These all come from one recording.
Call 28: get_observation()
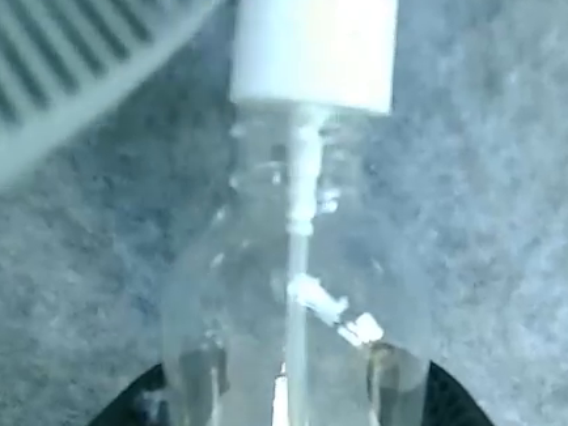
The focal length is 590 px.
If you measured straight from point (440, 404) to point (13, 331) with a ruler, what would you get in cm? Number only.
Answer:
8.6
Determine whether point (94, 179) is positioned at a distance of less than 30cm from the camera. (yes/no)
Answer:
yes
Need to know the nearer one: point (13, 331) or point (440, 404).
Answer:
point (440, 404)
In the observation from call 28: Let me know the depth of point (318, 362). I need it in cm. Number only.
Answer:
9.7
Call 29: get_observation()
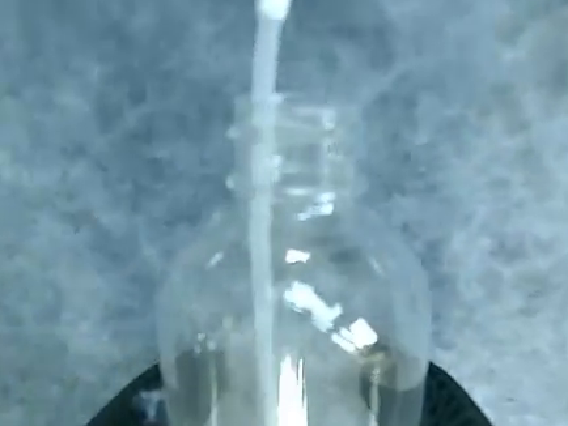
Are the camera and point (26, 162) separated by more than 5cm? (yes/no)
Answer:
yes
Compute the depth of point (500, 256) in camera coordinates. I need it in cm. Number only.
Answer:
10.3
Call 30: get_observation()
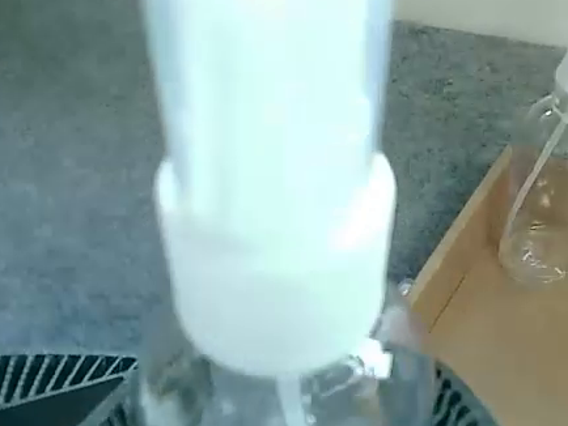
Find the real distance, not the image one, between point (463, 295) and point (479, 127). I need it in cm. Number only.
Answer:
11.7
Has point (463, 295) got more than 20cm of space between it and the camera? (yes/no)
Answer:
yes
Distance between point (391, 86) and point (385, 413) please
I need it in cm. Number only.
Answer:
31.8
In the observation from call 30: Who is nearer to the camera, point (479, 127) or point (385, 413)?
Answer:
point (385, 413)
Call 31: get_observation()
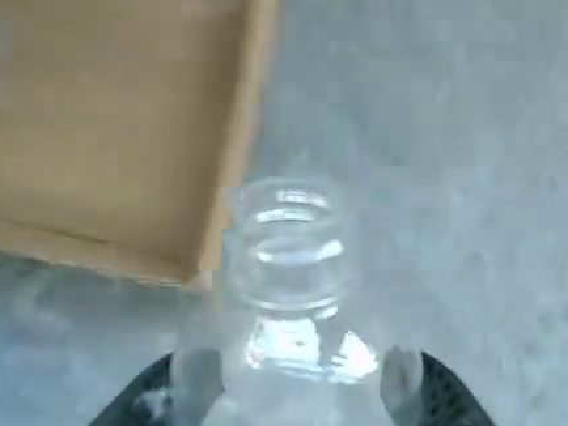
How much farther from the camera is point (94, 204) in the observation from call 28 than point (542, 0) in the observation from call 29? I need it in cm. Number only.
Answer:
2.8
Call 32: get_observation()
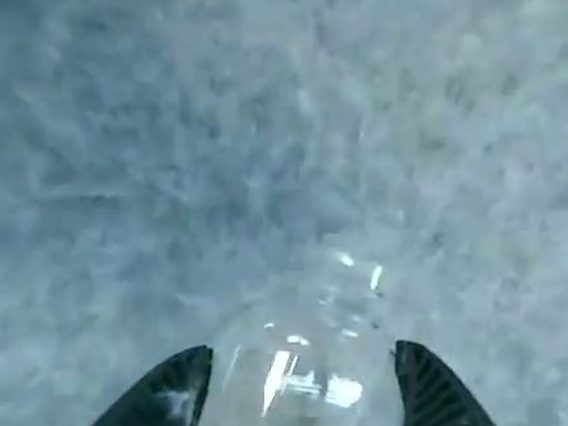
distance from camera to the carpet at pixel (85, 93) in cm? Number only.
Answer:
12.6
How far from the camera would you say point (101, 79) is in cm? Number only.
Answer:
12.6
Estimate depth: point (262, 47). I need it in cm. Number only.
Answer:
12.8
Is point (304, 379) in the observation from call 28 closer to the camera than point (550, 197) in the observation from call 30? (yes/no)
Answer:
yes
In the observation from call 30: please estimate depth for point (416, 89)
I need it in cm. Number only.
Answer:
37.6
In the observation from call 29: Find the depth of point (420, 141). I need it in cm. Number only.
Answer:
9.7
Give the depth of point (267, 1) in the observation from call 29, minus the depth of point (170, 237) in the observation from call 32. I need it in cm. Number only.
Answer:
-4.1
